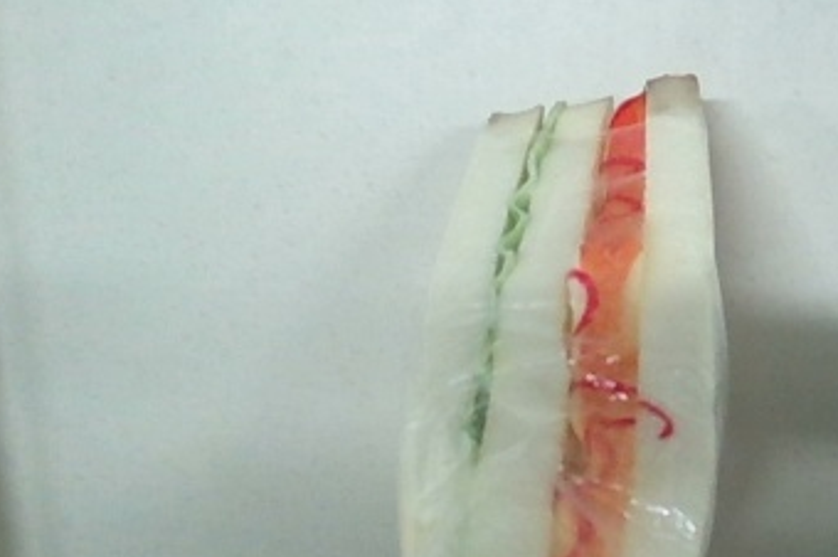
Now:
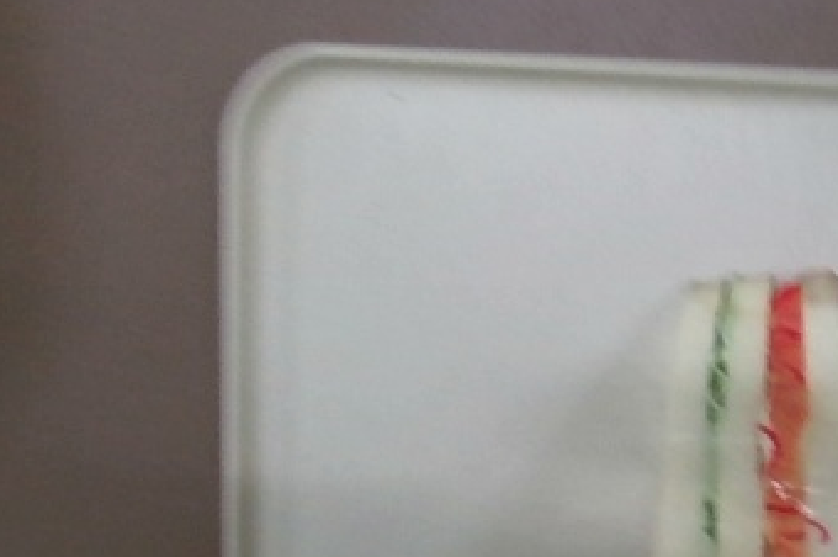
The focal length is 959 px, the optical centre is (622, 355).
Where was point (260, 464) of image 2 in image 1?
[12, 443]
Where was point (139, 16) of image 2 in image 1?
out of view
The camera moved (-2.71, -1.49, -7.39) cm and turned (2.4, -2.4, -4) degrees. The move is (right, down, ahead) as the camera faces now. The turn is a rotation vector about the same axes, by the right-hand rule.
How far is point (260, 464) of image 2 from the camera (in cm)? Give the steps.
Same point in image 1: (12, 443)
Lens distortion: small
Corrected for the turn = (12, 443) rotated by (-2.4, 2.4, 4) degrees = (59, 440)
Parallax in x = 59 - 260 = -201 px
Pixels from centre = 59 - 622 = -563 px
Depth = (focal length * move right - pixels from centre * move ahead) / parallax = (959 * (-2.71) - (-563) * (-7.39)) / (-201) = (-2598.89 - 4160.57) / (-201) = -6759.46 / (-201) = 33.6 cm
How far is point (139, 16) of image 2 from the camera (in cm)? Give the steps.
Same point in image 1: out of view, so can't triangulate
Depth by eye: about 31.5 cm
